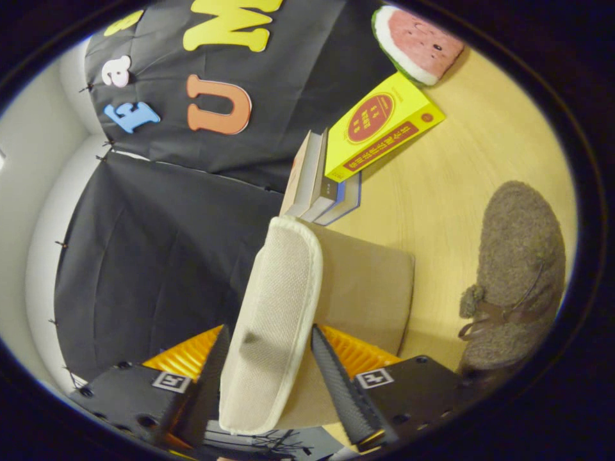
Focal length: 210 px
The distance from the camera to the wooden table at pixel [447, 193] comes out to 202 mm.
Weighing the storage box at pixel [371, 288] against the yellow book at pixel [380, 125] for camera distance, the nearer is the storage box.
The distance from the camera to pixel [214, 128] comes out to 737 mm.
Between pixel [305, 212] and pixel [159, 293], the one more in the foreground is pixel [305, 212].
The segment joining pixel [102, 253] and the storage box at pixel [371, 288] has a length of 1287 mm.
Looking at pixel [102, 253] and pixel [285, 346], the one further back is pixel [102, 253].
